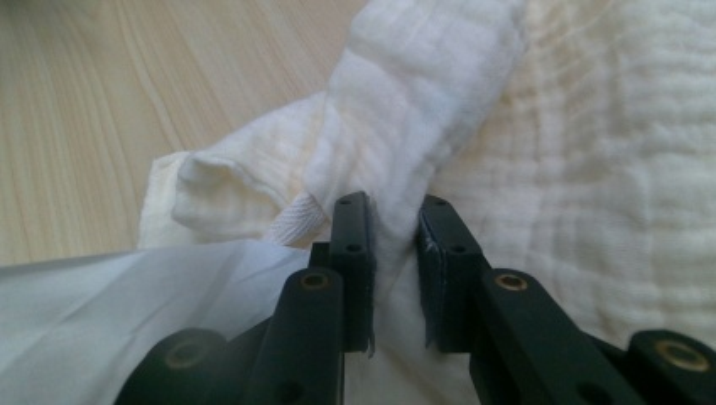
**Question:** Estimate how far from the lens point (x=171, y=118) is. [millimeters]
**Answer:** 158 millimeters

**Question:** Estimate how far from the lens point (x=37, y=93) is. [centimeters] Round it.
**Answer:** 18 centimeters

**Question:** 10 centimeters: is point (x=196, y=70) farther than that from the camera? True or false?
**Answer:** true

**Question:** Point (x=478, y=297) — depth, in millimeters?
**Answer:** 71 millimeters

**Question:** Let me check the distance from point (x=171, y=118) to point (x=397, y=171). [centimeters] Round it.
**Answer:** 11 centimeters

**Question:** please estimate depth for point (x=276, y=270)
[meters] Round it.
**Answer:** 0.11 meters

